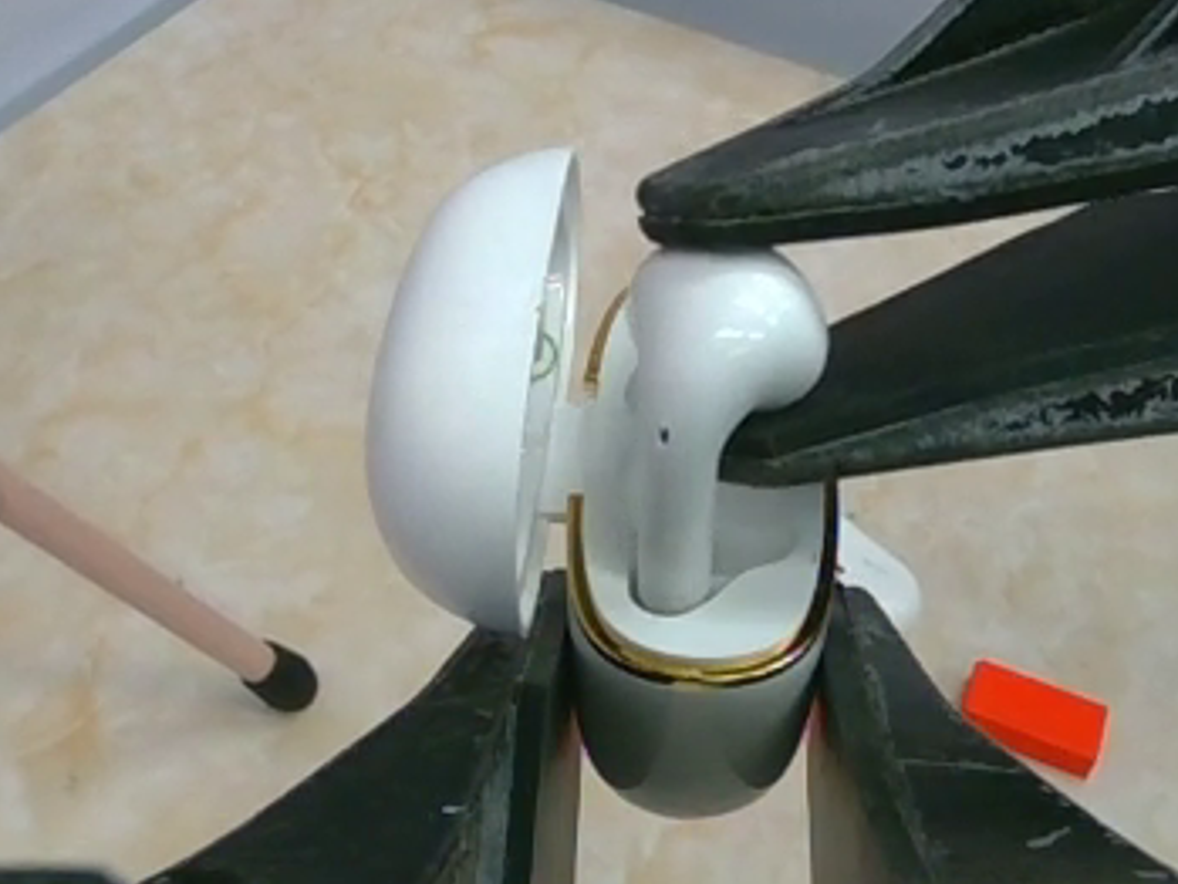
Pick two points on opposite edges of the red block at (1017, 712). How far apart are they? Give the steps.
Real size ≈ 5.1 cm
Endpoints: (967, 693), (1103, 745)
Size in the image = √((1103 - 967)² + (745 - 693)²) = 146 px
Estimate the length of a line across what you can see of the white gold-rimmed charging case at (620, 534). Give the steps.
Real size ≈ 5.2 cm
Endpoints: (408, 260), (791, 753)
Size in the image = √((791 - 408)² + (753 - 260)²) = 624 px
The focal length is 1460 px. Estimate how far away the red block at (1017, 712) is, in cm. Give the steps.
Distance = focal length × real size / size in the image = 1460 × 5.1 / 146 = 51.0 cm
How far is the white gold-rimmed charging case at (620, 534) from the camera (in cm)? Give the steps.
Distance = focal length × real size / size in the image = 1460 × 5.2 / 624 = 12.2 cm
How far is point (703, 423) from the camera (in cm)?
11.0
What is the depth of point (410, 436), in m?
0.11
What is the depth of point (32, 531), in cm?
39.7
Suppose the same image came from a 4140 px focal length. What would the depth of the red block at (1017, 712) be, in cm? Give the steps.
Distance = focal length × real size / size in the image = 4140 × 5.1 / 146 = 144.6 cm
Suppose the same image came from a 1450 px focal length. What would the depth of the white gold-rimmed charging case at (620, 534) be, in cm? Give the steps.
Distance = focal length × real size / size in the image = 1450 × 5.2 / 624 = 12.1 cm
